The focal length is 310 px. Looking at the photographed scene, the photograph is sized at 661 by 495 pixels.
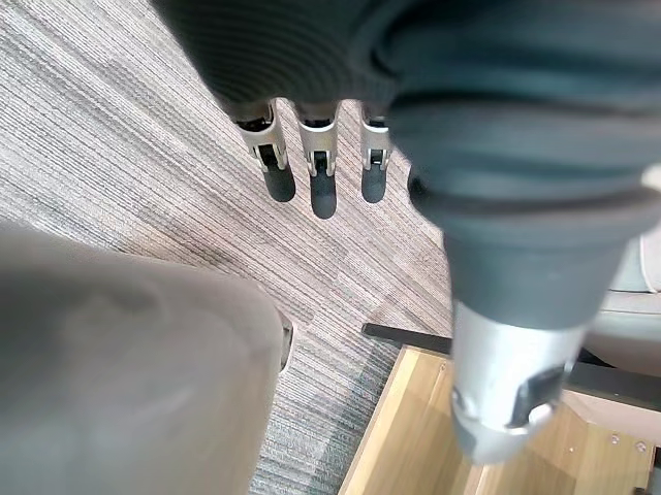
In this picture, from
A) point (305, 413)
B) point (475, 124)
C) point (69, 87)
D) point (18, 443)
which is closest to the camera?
point (475, 124)

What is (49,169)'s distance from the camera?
15.04 inches

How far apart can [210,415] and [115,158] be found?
0.44 metres

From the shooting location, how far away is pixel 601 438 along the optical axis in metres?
0.40

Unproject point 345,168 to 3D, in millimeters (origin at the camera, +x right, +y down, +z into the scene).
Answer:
(10, -171, 600)

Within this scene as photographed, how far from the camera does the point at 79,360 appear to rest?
8.5 centimetres

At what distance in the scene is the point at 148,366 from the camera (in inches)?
3.84

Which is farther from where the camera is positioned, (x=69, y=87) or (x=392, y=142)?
(x=69, y=87)

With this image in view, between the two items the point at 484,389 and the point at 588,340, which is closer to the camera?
the point at 484,389

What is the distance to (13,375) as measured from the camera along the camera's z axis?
10.2cm

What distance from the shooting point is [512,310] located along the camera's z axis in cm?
6.0

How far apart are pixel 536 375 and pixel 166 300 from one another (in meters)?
0.12

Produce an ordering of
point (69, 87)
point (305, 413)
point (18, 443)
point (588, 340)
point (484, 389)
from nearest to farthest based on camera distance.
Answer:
point (484, 389) < point (18, 443) < point (69, 87) < point (305, 413) < point (588, 340)

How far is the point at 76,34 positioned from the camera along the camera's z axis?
1.322 ft

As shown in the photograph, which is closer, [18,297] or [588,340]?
[18,297]

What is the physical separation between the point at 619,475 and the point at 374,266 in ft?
1.44

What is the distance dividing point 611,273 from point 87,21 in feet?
2.01

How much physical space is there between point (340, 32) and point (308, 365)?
20.92 inches

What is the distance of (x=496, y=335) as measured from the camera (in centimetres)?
6.4

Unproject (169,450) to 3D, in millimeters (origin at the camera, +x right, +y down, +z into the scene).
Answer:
(-73, 83, 134)

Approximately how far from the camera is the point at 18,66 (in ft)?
1.22

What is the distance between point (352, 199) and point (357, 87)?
54.1cm

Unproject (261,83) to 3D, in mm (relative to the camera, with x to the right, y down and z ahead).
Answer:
(-20, -45, 80)
